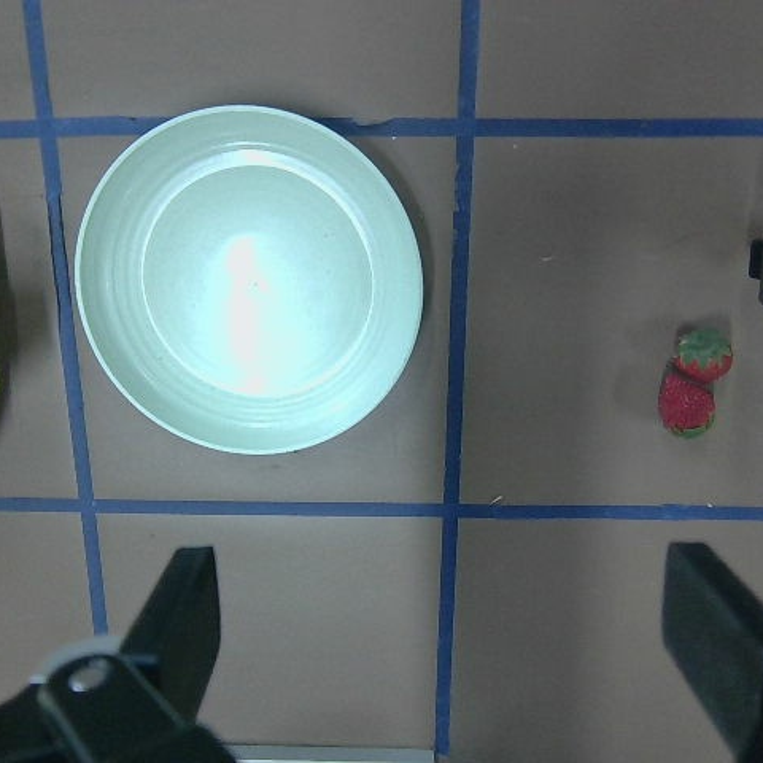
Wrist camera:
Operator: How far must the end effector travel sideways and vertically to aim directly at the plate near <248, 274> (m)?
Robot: left 0.099 meters, then up 0.041 meters
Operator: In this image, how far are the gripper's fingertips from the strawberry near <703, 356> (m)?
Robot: about 0.322 meters
